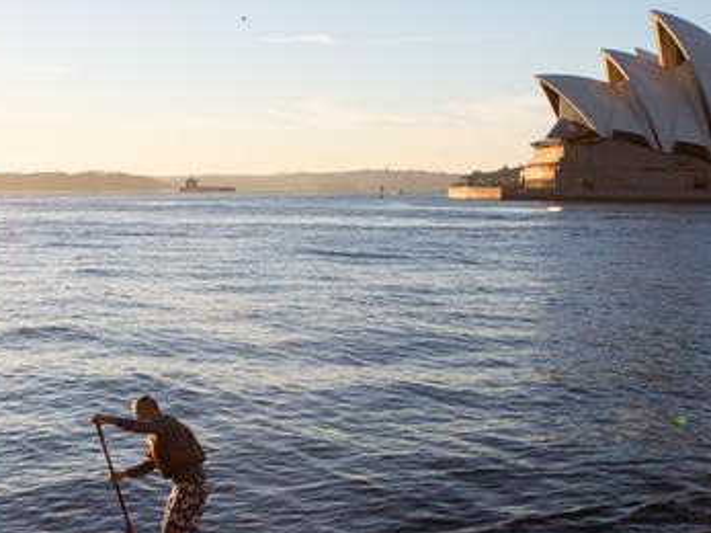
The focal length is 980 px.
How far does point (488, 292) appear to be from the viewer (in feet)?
126

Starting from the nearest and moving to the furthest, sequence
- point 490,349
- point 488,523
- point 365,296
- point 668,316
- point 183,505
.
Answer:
point 183,505 → point 488,523 → point 490,349 → point 668,316 → point 365,296

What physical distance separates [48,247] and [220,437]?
182 feet

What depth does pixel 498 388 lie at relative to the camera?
788 inches

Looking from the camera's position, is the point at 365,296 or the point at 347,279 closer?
the point at 365,296

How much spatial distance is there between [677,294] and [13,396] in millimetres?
25890

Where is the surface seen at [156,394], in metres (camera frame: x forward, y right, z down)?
(20.37, -4.09, 2.65)

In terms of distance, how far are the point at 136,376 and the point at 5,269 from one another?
31.6 m

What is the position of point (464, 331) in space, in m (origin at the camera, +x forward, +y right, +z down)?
(28.20, 3.16, 1.88)

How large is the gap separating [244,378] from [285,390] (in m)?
1.70

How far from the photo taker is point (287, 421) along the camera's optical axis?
17.6 m

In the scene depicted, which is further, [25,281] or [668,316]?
[25,281]

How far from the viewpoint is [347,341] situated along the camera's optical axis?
26.4 m

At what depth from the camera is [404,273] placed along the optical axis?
46634 mm

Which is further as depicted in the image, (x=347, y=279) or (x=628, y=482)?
(x=347, y=279)

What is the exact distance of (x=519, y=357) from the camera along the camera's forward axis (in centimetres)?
2362

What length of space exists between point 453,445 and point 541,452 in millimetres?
1409

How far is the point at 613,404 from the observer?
1856 cm

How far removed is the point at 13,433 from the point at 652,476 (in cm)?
1068

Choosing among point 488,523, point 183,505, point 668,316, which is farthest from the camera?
point 668,316

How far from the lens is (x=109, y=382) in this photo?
21.6 m

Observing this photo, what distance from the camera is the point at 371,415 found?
58.5 ft

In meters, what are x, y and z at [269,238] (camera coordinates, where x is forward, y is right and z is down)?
(79.21, -6.88, -2.20)
